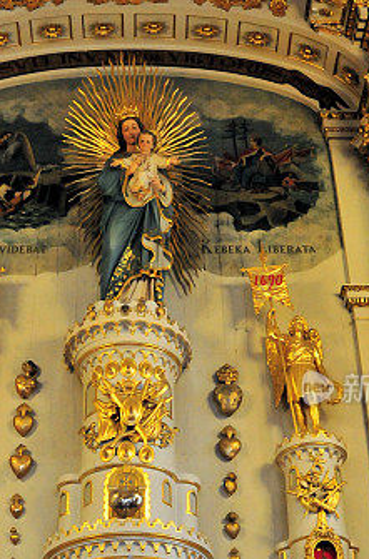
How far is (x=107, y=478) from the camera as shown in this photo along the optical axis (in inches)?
289

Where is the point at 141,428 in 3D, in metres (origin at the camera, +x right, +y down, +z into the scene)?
(-0.31, 1.05, 7.67)

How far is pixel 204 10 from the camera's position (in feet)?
34.7

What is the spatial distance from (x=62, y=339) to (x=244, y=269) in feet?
5.50

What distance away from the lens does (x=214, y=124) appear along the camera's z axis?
10486 millimetres

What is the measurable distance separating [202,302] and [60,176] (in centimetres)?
182

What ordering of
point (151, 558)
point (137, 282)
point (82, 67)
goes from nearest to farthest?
1. point (151, 558)
2. point (137, 282)
3. point (82, 67)

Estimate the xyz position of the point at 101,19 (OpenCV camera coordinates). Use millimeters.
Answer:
(-802, -2460, 10610)

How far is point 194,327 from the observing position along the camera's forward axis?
9.18 m

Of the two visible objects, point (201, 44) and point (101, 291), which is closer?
point (101, 291)

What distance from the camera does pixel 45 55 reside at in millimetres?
10760

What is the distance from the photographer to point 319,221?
9.80m

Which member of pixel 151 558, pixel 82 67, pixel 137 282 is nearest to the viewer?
pixel 151 558

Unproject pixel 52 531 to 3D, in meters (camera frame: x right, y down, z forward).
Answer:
(-0.98, 1.88, 7.97)

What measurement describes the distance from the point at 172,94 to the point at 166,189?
2.11m

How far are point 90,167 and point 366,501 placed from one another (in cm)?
370

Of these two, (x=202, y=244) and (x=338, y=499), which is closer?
(x=338, y=499)

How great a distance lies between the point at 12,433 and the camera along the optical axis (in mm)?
8559

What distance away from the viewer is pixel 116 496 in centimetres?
726

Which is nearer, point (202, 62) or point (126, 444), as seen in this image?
point (126, 444)

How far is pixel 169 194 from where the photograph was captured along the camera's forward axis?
28.9 feet

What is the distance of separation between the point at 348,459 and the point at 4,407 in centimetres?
276

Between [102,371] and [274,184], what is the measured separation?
2.93 meters
